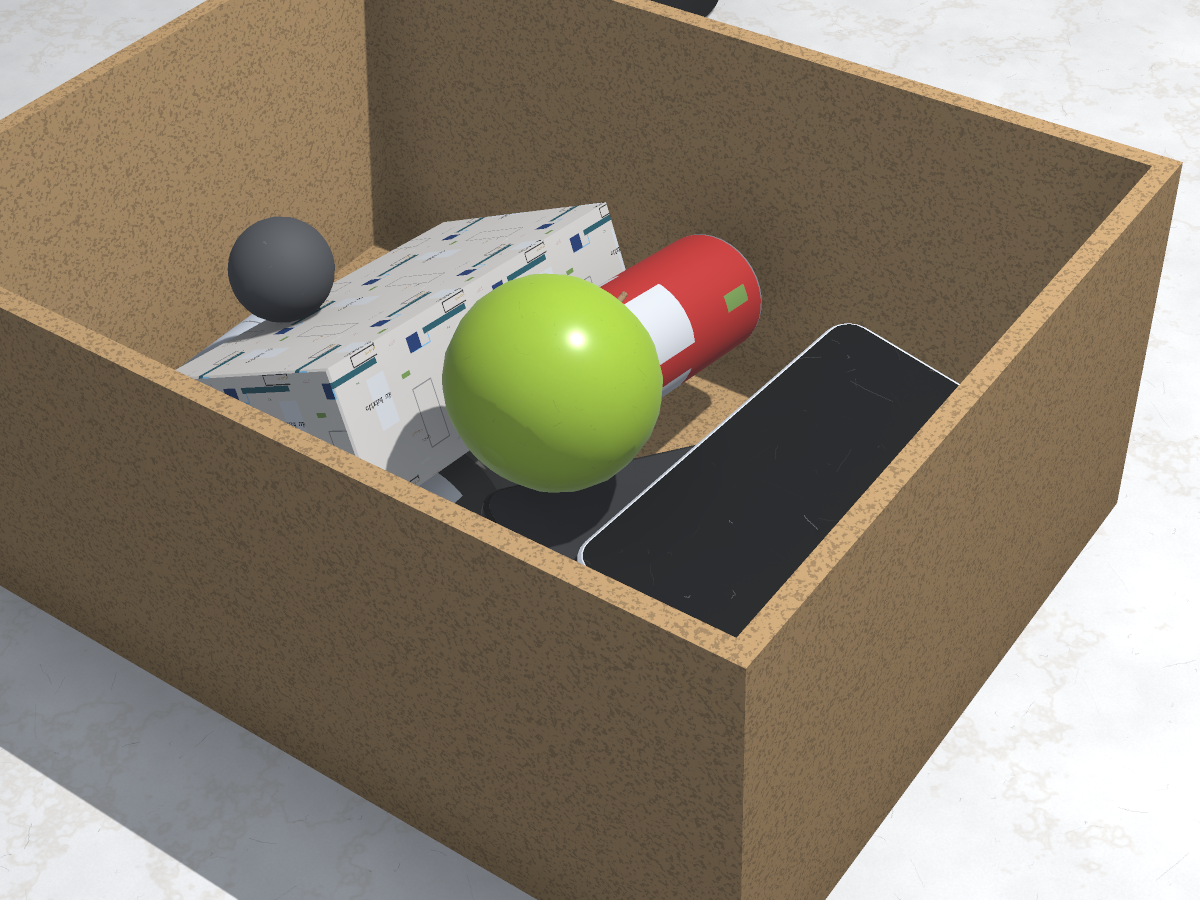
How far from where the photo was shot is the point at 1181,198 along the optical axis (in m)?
0.979

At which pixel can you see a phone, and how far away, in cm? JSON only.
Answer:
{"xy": [770, 479], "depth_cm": 69.8}

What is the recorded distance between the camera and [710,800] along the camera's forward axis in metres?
0.564

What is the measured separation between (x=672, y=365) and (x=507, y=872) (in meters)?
0.216

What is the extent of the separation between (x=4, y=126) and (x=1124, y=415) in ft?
1.506

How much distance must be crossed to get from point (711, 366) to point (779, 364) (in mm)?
33

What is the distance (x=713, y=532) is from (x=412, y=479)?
120mm

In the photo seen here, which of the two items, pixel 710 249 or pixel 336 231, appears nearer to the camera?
pixel 710 249

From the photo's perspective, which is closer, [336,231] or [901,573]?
[901,573]

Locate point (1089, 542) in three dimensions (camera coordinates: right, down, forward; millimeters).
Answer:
(204, 38, 791)

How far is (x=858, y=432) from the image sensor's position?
71.1cm

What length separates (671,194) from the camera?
0.851 meters

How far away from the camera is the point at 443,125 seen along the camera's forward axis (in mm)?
916

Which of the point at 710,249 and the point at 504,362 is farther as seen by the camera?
the point at 710,249

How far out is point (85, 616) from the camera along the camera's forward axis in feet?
2.497

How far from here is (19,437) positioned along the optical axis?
70.5cm

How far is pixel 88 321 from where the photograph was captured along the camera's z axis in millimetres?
820

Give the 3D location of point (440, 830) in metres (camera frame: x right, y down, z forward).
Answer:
(-0.057, 0.136, 0.681)
